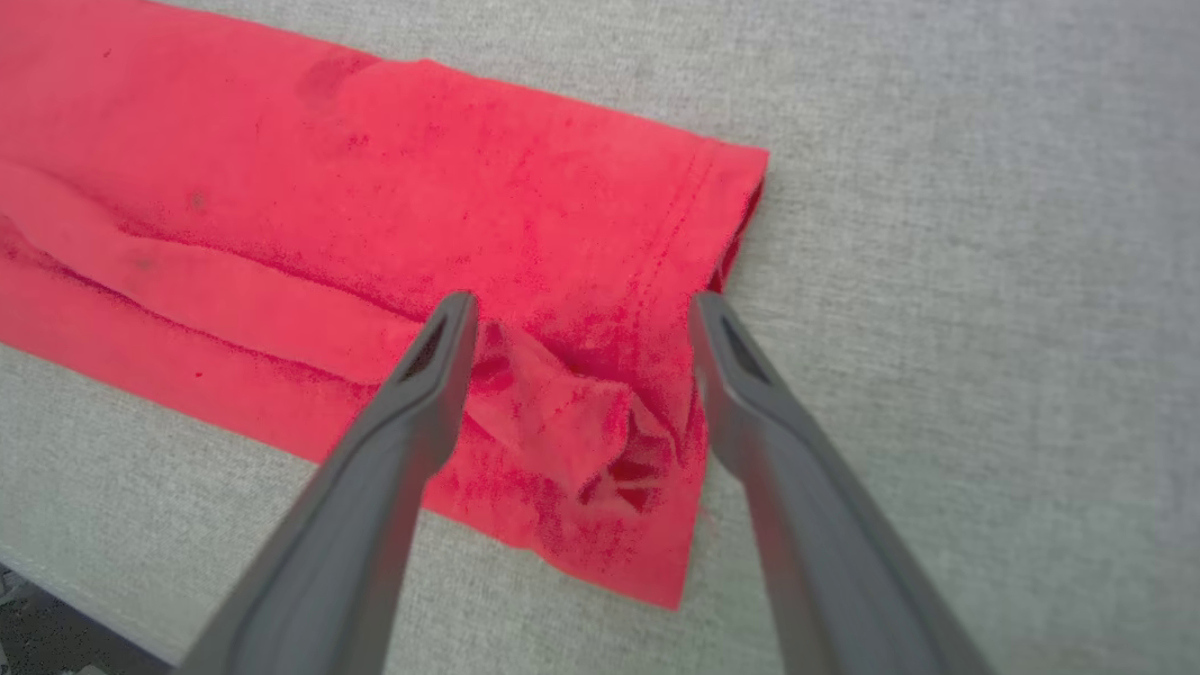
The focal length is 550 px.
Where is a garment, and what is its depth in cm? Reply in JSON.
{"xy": [191, 196], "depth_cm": 17.8}
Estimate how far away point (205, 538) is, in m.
0.16
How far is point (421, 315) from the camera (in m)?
0.15
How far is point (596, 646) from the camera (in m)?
0.13
